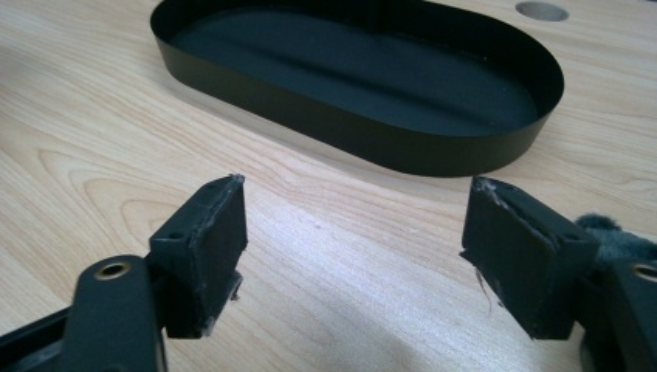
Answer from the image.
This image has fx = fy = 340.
Operator: Work out which of the tray at [434, 152] and the toy at [617, 233] is closer to the camera. Tell me briefly.
Robot: The toy, by the look of it.
Operator: Checking: how far is pixel [510, 127] from my camera right now? Tell me briefly.
Robot: Approximately 8.3 in.
Operator: Depth to pixel [399, 279], please. Answer in a sentence.
Robot: The camera is 5.7 in from pixel [399, 279].
